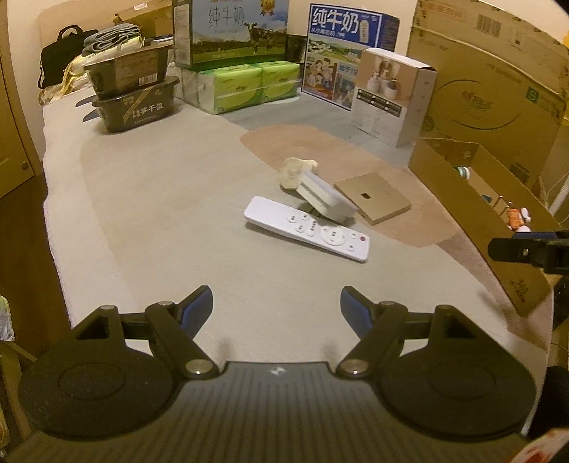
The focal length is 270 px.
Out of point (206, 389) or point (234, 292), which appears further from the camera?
point (234, 292)

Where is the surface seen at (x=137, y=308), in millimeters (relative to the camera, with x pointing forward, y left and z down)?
(222, 136, 80)

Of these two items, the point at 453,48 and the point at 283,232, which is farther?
the point at 453,48

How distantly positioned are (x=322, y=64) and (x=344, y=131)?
245 millimetres

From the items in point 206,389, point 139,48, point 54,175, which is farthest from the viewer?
point 139,48

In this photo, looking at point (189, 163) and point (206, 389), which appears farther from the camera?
point (189, 163)

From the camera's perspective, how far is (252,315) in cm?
23.2

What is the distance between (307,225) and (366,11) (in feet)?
1.765

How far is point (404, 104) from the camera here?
43.7 centimetres

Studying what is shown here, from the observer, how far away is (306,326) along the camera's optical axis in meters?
0.227

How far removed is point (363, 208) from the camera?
0.336 m

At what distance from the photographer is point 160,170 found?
38.0cm

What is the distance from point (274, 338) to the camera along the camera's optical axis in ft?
0.712

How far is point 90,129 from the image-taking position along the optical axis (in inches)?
19.56

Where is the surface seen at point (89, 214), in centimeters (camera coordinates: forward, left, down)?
(30.5, 26.3, -1.6)

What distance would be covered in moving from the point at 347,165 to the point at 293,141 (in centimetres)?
11.4

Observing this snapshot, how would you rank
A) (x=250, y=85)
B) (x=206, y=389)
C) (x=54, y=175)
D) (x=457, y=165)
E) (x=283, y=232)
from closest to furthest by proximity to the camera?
(x=206, y=389)
(x=283, y=232)
(x=54, y=175)
(x=457, y=165)
(x=250, y=85)

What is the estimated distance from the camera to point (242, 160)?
1.353ft

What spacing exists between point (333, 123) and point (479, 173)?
361 millimetres

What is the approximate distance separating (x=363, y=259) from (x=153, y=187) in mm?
297

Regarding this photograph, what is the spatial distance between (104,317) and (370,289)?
0.800 feet

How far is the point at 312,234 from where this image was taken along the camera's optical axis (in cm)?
28.8

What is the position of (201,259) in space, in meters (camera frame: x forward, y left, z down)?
(0.271, 0.080, 0.036)
